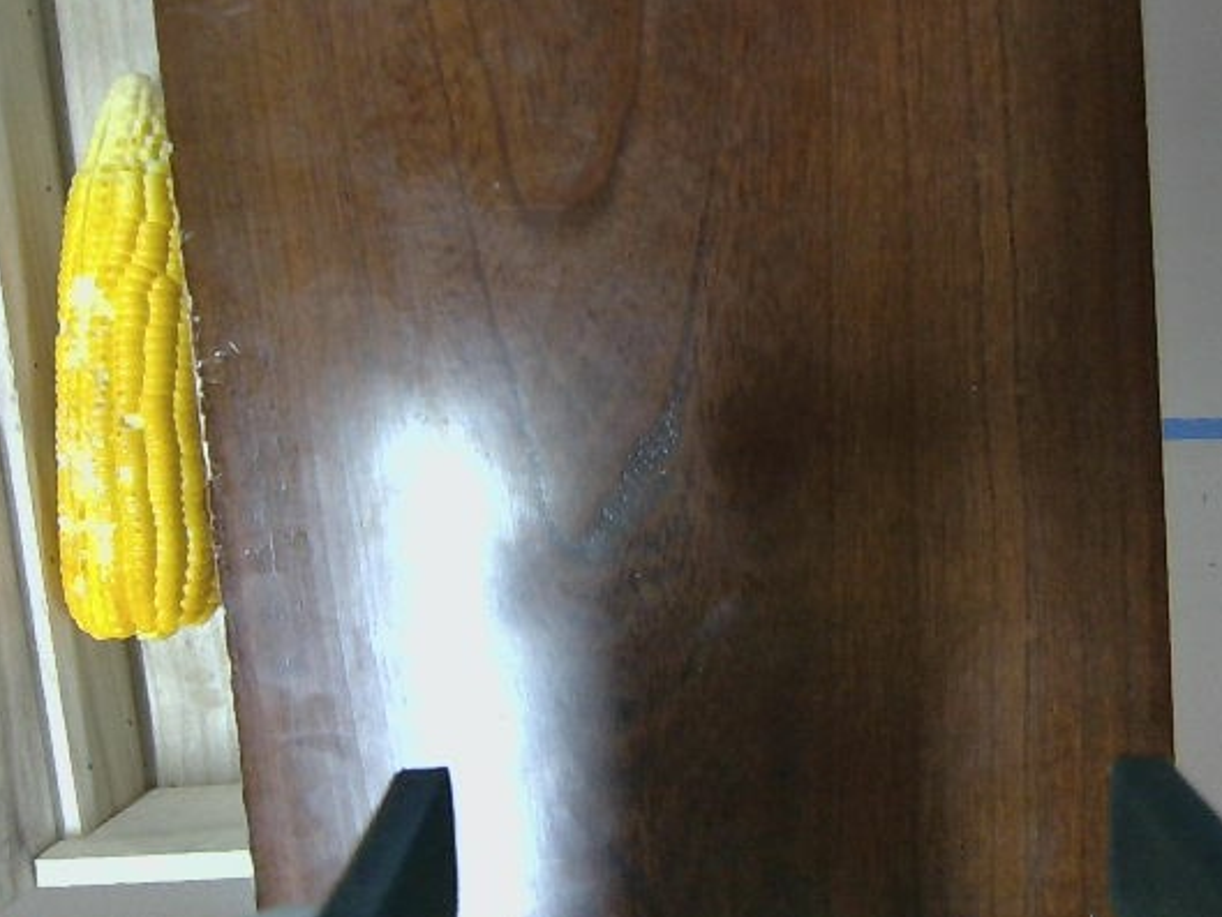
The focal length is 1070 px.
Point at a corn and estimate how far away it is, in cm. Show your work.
Pixel: (132, 400)
Edges: (93, 129), (145, 637)
Apparent size = √((145 − 93)² + (637 − 129)²) = 511 px
Real size ≈ 17.2 cm
Depth = focal length × real size / apparent size = 1070 × 17.2 / 511 = 36.0 cm
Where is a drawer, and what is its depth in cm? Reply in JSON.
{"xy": [15, 190], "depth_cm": 36.7}
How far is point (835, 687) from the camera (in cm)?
29.3
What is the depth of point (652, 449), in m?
0.289
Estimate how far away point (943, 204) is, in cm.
28.0
